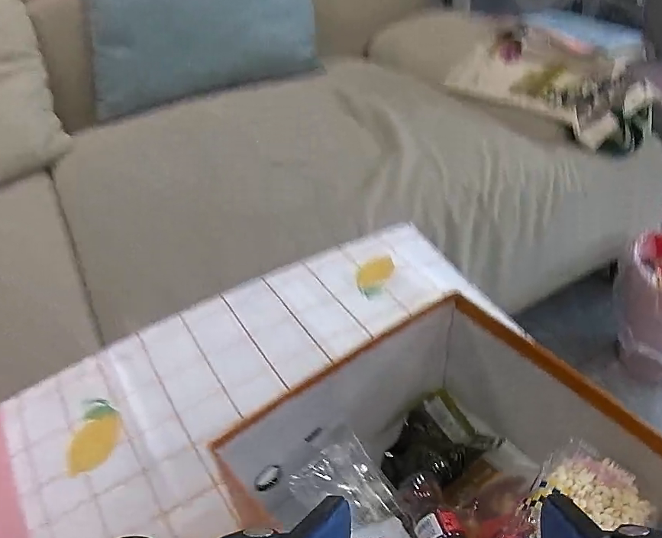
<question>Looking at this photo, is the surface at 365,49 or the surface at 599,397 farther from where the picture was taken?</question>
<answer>surface at 365,49</answer>
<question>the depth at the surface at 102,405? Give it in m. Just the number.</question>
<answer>0.489</answer>
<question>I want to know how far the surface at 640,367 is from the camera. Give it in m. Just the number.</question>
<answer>0.921</answer>
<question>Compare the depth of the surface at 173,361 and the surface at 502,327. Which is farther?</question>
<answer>surface at 173,361</answer>
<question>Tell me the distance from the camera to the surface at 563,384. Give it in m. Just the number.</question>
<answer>0.351</answer>
